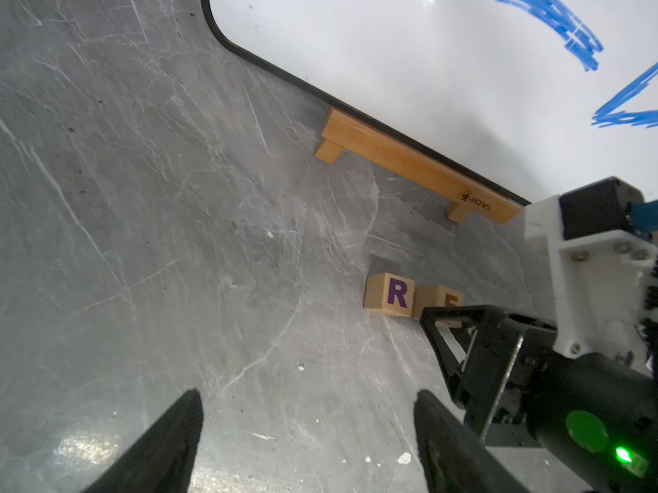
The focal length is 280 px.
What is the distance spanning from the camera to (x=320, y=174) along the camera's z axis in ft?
0.844

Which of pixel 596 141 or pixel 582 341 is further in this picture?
pixel 596 141

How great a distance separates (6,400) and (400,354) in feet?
0.901

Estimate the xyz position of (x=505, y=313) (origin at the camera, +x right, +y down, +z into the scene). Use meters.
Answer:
(0.102, 0.037, 0.166)

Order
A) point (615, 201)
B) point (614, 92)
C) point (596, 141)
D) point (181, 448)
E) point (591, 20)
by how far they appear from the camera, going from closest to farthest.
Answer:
point (181, 448)
point (615, 201)
point (591, 20)
point (614, 92)
point (596, 141)

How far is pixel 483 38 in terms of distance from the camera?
18.3cm

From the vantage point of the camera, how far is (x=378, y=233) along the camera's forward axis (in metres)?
0.270

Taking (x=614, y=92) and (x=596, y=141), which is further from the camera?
(x=596, y=141)

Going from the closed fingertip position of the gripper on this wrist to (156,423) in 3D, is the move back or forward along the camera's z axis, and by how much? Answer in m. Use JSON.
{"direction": "back", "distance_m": 0.021}

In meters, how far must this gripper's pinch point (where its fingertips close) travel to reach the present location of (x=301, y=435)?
0.143

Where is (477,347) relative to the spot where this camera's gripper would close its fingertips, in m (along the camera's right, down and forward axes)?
(0.092, 0.004, 0.072)

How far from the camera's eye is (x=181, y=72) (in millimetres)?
224

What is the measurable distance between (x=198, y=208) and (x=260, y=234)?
0.051m

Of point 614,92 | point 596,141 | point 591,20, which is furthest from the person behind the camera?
point 596,141

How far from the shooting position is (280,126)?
25.0cm

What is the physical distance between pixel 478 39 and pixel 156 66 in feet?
0.785

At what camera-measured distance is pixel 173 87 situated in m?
0.219

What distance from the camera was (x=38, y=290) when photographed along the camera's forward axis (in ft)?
0.537

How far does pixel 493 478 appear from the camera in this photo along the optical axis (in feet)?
0.220

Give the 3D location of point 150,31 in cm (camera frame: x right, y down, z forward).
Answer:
(-14.8, -16.7, 22.0)

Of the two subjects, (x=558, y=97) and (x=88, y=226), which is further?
(x=558, y=97)

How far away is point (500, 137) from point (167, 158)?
0.866ft

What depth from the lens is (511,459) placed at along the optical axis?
0.068 metres

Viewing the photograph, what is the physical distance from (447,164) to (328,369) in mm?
194

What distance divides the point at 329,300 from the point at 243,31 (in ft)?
0.640

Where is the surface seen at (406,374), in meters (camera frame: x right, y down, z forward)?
(0.069, 0.109, 0.254)

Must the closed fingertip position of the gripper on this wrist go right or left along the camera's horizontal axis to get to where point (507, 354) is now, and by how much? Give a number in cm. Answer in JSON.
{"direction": "right", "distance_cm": 9.9}
